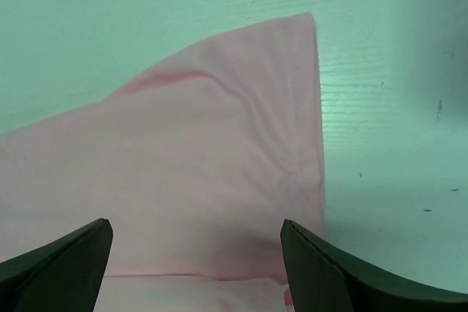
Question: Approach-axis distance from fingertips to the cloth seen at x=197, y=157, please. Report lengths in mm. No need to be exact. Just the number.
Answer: 107

